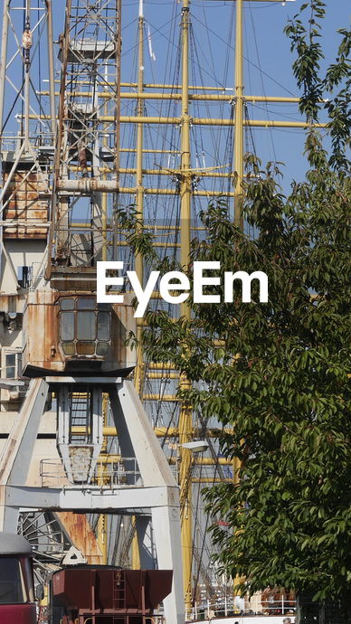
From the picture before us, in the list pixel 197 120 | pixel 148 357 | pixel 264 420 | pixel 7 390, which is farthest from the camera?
pixel 197 120

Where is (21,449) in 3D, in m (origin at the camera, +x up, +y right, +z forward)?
(-3.87, -4.33, 41.84)

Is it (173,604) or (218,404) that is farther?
(173,604)

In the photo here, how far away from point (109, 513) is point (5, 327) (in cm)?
1010

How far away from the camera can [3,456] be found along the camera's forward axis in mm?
42925

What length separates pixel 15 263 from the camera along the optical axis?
174 feet

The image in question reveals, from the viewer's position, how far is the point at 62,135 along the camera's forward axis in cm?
5342

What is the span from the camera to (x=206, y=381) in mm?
14758

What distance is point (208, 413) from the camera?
14.2 m

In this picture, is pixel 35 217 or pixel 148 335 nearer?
pixel 148 335

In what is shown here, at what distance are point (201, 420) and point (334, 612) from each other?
10.4 ft

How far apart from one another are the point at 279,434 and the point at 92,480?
3052 centimetres

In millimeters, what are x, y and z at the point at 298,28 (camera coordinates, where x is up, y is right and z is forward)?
(3183, 1386, 16682)

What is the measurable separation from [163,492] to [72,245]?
10971mm

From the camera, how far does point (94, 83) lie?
55642 millimetres

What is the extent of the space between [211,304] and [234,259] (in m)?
0.52

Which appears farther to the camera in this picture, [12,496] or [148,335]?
[12,496]

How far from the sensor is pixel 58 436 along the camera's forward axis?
44190mm

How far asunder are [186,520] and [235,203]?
176ft

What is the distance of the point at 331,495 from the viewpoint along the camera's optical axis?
13066 millimetres

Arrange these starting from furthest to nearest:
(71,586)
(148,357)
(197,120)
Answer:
(197,120)
(71,586)
(148,357)

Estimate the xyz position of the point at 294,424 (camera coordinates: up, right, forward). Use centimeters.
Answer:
(-101, 107, 1342)

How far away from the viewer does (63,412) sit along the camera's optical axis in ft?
146
